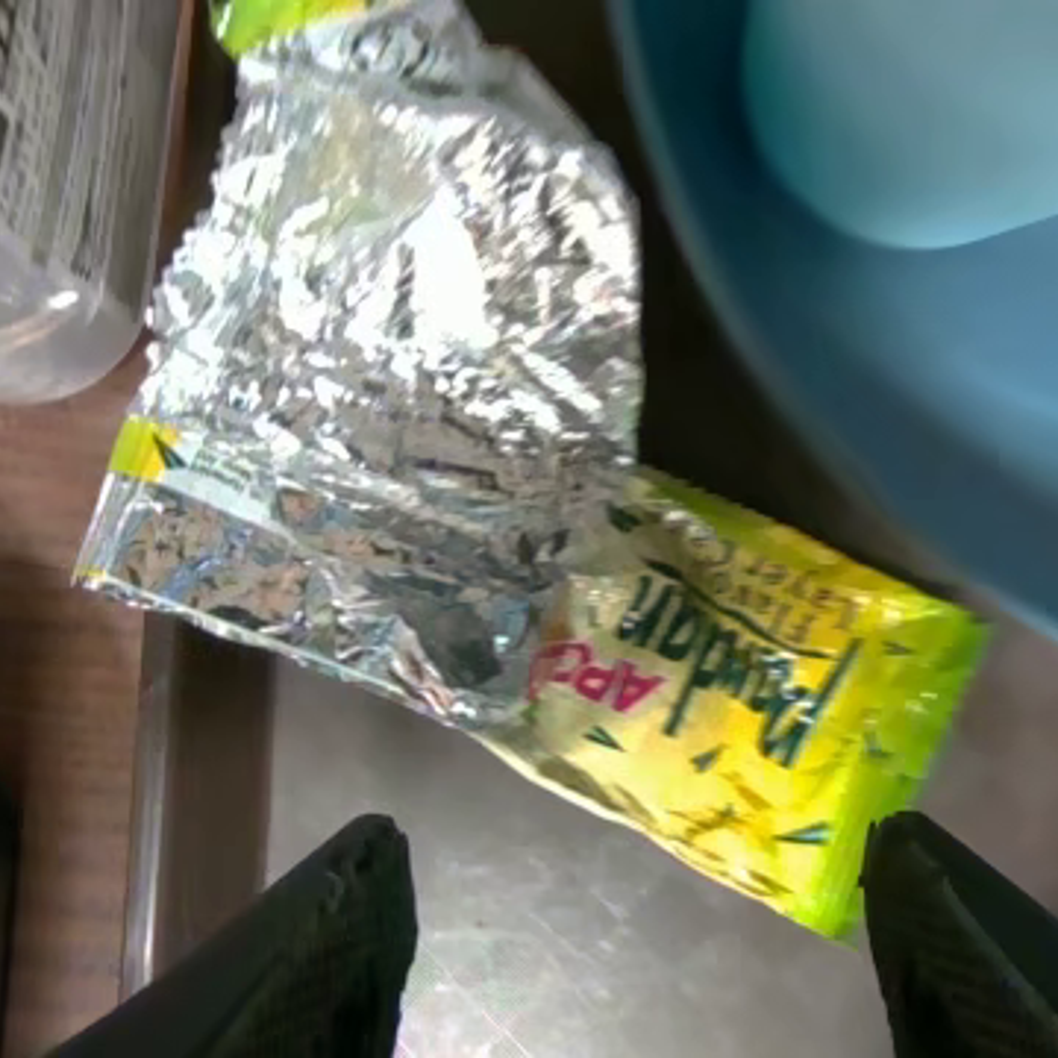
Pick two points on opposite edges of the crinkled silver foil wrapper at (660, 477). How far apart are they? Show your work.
True size: about 12.8 cm
Edges: (178, 250), (983, 630)
Apparent size = sqrt((983 - 178)^2 + (630 - 250)^2) = 890 px
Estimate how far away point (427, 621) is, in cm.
11.4
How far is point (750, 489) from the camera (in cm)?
15.7
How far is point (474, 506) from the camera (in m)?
0.117
